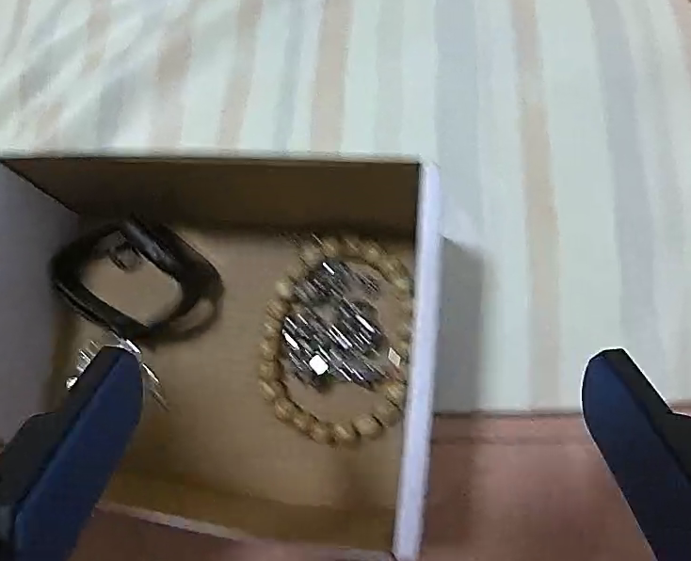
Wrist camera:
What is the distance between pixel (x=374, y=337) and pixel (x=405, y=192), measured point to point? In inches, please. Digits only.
2.5

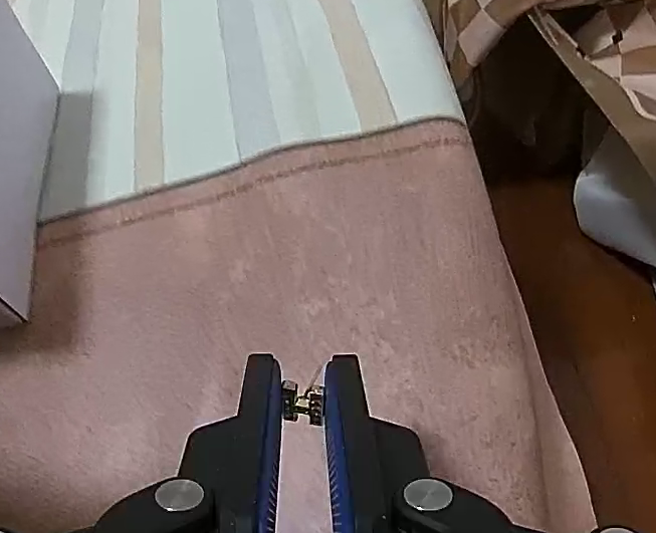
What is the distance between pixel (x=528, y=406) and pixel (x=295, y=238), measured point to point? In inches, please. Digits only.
3.4

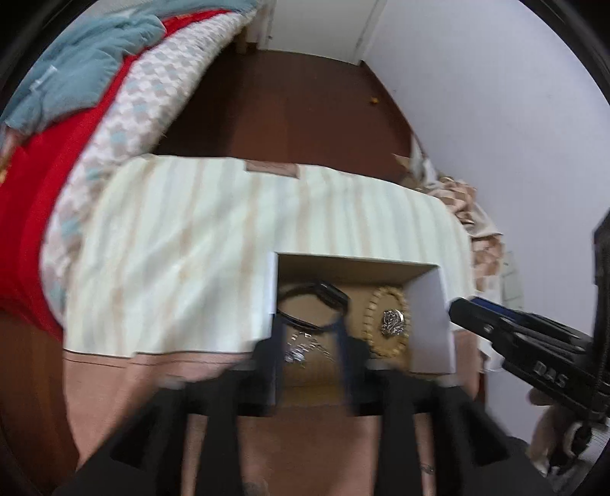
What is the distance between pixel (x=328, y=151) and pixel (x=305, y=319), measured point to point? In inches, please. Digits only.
37.0

